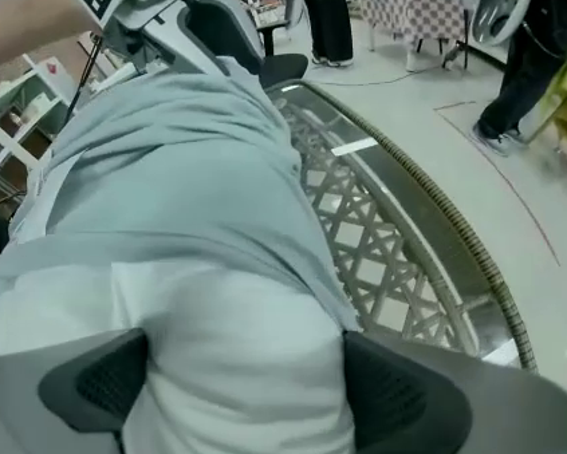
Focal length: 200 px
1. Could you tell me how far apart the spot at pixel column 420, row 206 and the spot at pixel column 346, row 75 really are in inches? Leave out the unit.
82.8
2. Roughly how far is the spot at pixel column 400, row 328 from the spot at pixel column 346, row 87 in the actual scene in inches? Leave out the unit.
77.9
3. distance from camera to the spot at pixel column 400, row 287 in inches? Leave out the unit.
6.8
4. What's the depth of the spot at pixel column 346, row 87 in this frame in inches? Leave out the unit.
62.4
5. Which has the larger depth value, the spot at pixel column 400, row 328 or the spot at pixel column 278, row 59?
spot at pixel column 278, row 59
